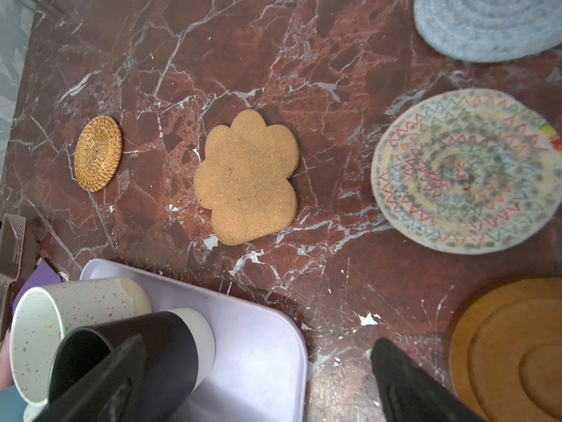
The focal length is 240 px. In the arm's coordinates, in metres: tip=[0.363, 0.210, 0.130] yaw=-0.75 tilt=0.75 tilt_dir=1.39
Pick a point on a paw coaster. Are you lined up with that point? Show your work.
Paw coaster: pixel (248, 177)
Going straight down, the gripper lands at: (315, 295)
Error right in the image ≈ -0.059 m
Error up in the image ≈ 0.102 m
Image right, in the arm's axes = (cos(yaw), sin(yaw)) = (cos(-0.75), sin(-0.75)) = (0.732, -0.682)
Image up, in the arm's axes = (-sin(yaw), cos(yaw)) = (0.682, 0.732)
Move = error right * image right + error up * image up = -0.059 * (0.732, -0.682) + 0.102 * (0.682, 0.732) = (0.026, 0.115) m
New position = tip + move = (0.363, 0.210) + (0.026, 0.115) = (0.389, 0.325) m
Distance to move = sqrt(0.026^2 + 0.115^2) = 0.118 m
Lined up (within 0.02 m)? 0.118 >= 0.02, so no
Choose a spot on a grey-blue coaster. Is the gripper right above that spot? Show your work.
Grey-blue coaster: pixel (499, 25)
Going straight down, the gripper lands at: (315, 295)
Error right in the image ≈ 0.134 m
Error up in the image ≈ 0.178 m
Image right, in the arm's axes = (cos(yaw), sin(yaw)) = (cos(-0.75), sin(-0.75)) = (0.732, -0.682)
Image up, in the arm's axes = (-sin(yaw), cos(yaw)) = (0.682, 0.732)
Move = error right * image right + error up * image up = 0.134 * (0.732, -0.682) + 0.178 * (0.682, 0.732) = (0.219, 0.039) m
New position = tip + move = (0.363, 0.210) + (0.219, 0.039) = (0.582, 0.249) m
Distance to move = sqrt(0.219^2 + 0.039^2) = 0.222 m
Lined up (within 0.02 m)? 0.222 >= 0.02, so no
